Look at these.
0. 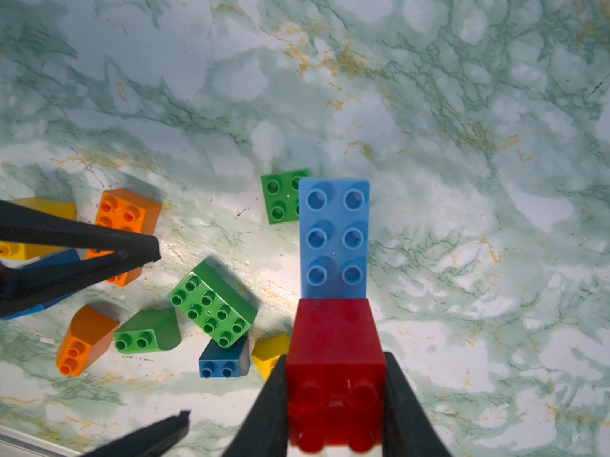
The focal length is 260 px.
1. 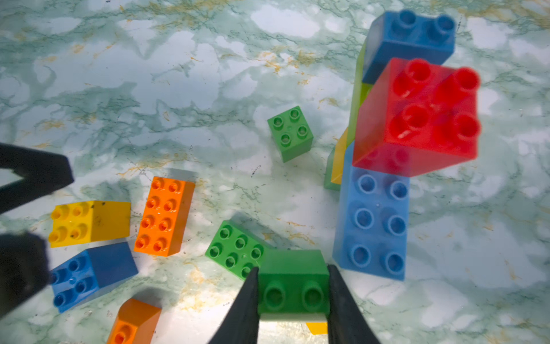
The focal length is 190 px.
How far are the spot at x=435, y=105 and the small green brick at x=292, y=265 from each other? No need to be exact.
approx. 87 mm
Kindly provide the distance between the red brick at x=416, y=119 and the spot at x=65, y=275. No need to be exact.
approx. 250 mm
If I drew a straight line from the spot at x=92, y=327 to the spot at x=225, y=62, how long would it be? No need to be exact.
approx. 279 mm
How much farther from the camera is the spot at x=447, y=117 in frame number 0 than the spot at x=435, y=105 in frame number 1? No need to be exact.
116 mm
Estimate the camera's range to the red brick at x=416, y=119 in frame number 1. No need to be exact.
approx. 72 mm
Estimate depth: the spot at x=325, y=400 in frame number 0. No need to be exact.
approx. 79 mm
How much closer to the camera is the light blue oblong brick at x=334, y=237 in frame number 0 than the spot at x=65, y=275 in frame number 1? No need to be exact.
33 mm
